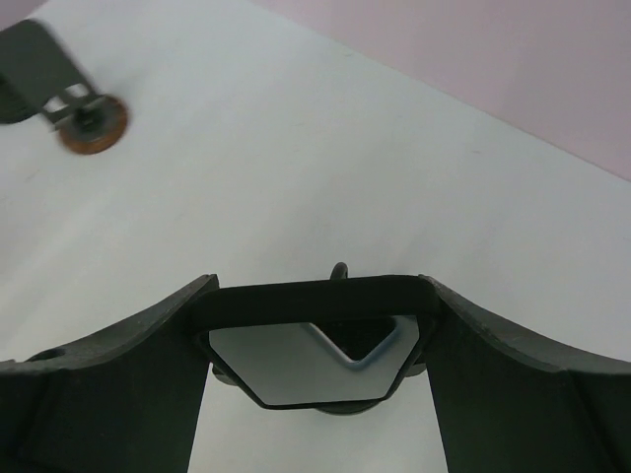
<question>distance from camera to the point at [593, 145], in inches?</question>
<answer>roughly 16.1 inches</answer>
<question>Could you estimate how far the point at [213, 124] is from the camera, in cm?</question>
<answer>roughly 48.6 centimetres</answer>
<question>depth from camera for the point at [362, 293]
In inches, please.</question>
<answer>roughly 4.2 inches</answer>
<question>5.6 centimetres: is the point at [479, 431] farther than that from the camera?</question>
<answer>yes</answer>
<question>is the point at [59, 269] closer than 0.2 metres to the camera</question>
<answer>no</answer>
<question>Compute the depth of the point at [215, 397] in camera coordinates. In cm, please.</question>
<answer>roughly 36.3 centimetres</answer>
